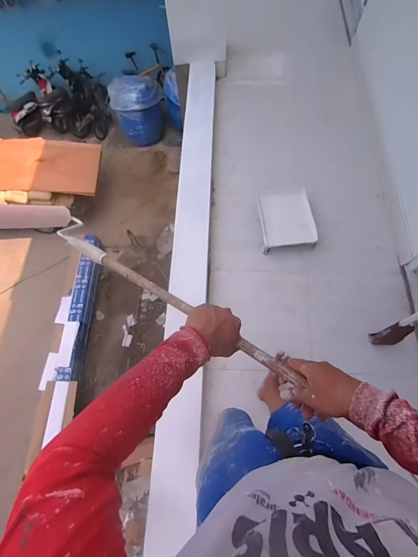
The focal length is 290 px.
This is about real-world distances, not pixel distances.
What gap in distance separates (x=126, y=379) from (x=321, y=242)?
135.0cm

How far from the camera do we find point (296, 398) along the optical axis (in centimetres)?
44.3

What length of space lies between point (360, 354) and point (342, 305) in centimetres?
23.4

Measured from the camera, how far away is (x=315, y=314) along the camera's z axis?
1392 mm

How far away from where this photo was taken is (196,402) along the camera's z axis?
119.2 cm

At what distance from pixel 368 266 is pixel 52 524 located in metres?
1.570

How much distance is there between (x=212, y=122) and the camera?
1.780 metres

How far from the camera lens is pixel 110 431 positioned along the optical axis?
12.12 inches

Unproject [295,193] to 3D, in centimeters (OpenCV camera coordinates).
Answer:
(45.9, -45.1, 153.8)

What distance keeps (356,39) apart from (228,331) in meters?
2.559

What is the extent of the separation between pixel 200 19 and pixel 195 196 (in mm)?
1247

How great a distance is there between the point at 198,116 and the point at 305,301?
51.69 inches

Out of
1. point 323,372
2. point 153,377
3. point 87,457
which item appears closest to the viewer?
point 87,457

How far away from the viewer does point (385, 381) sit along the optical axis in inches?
49.47

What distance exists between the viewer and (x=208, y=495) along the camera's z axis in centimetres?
47.2

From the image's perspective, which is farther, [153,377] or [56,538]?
[153,377]

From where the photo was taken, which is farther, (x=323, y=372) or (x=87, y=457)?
(x=323, y=372)

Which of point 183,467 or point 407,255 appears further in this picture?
point 407,255

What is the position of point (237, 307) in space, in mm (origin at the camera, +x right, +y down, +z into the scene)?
(148, 153, 1498)

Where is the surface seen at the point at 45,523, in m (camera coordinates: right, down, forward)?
(-0.128, 0.193, 0.227)

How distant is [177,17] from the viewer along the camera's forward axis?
1839mm

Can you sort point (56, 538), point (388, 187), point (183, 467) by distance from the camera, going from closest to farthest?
1. point (56, 538)
2. point (183, 467)
3. point (388, 187)

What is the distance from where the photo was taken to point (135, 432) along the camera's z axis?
1.090ft
